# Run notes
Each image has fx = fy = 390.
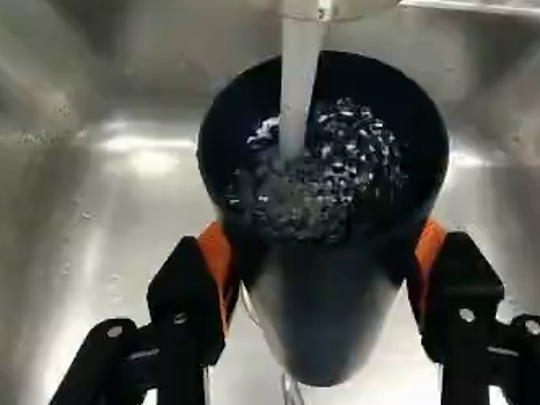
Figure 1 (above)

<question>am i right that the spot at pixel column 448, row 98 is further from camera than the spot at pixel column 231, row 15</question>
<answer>yes</answer>
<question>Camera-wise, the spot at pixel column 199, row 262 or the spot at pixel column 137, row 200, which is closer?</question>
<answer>spot at pixel column 199, row 262</answer>
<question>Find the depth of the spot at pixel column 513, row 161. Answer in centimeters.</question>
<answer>41.8</answer>
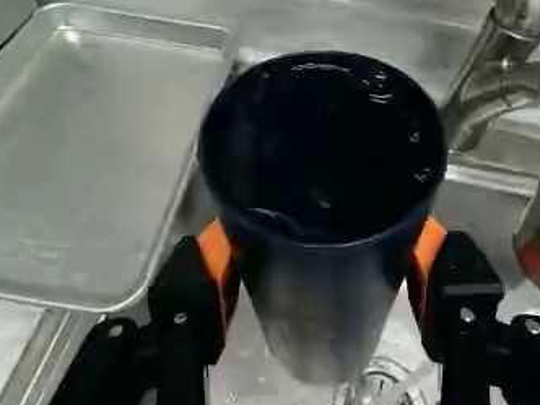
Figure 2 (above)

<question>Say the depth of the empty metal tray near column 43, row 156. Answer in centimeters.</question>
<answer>39.2</answer>
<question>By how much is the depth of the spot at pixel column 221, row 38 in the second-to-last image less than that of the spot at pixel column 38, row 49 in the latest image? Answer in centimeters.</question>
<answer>10.6</answer>
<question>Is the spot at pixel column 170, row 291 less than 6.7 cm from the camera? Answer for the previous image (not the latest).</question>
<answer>no</answer>
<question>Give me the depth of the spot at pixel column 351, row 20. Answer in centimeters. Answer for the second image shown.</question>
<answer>39.7</answer>
